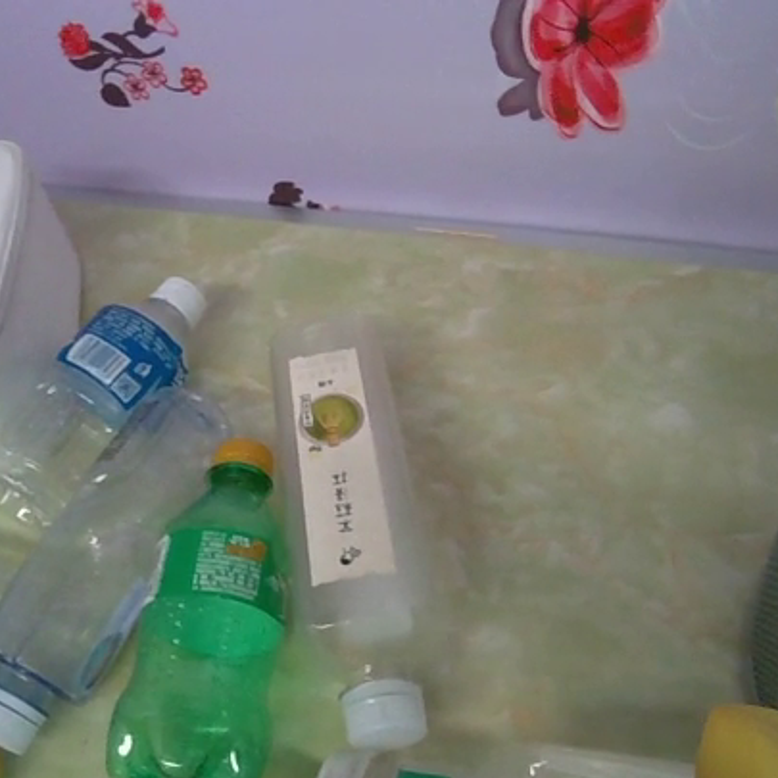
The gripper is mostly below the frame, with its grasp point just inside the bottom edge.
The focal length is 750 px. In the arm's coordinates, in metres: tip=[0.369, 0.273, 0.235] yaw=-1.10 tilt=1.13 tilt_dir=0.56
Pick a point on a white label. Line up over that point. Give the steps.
White label: pixel (339, 471)
Spot straight below the gripper: below the picture
Gap right in the picture ~ -0.019 m
Gap up in the picture ~ 0.167 m
Picture right, in the arm's axes = (cos(yaw), sin(yaw)) = (cos(-1.10), sin(-1.10)) = (0.454, -0.891)
Picture up, in the arm's axes = (-sin(yaw), cos(yaw)) = (0.891, 0.454)
Move = gap right * picture right + gap up * picture up = -0.019 * (0.454, -0.891) + 0.167 * (0.891, 0.454) = (0.140, 0.093) m
Target = tip + move = (0.369, 0.273) + (0.140, 0.093) = (0.509, 0.366) m
Distance to move = sqrt(0.140**2 + 0.093**2) = 0.168 m
Lined up before the move (within 0.02 m)? 0.168 >= 0.02, so no
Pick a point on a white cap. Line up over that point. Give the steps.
White cap: pixel (387, 715)
Spot straight below the gripper: below the picture
Gap right in the picture ~ -0.009 m
Gap up in the picture ~ 0.070 m
Picture right, in the arm's axes = (cos(yaw), sin(yaw)) = (cos(-1.10), sin(-1.10)) = (0.454, -0.891)
Picture up, in the arm's axes = (-sin(yaw), cos(yaw)) = (0.891, 0.454)
Move = gap right * picture right + gap up * picture up = -0.009 * (0.454, -0.891) + 0.070 * (0.891, 0.454) = (0.058, 0.040) m
Target = tip + move = (0.369, 0.273) + (0.058, 0.040) = (0.427, 0.313) m
Distance to move = sqrt(0.058**2 + 0.040**2) = 0.070 m
Lined up before the move (within 0.02 m)? 0.070 >= 0.02, so no
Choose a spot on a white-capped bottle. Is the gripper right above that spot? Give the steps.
White-capped bottle: pixel (131, 354)
Spot straight below the gripper: below the picture
Gap right in the picture ~ -0.126 m
Gap up in the picture ~ 0.263 m
Picture right, in the arm's axes = (cos(yaw), sin(yaw)) = (cos(-1.10), sin(-1.10)) = (0.454, -0.891)
Picture up, in the arm's axes = (-sin(yaw), cos(yaw)) = (0.891, 0.454)
Move = gap right * picture right + gap up * picture up = -0.126 * (0.454, -0.891) + 0.263 * (0.891, 0.454) = (0.177, 0.232) m
Target = tip + move = (0.369, 0.273) + (0.177, 0.232) = (0.546, 0.505) m
Distance to move = sqrt(0.177**2 + 0.232**2) = 0.292 m
Lined up (within 0.02 m)? 0.292 >= 0.02, so no
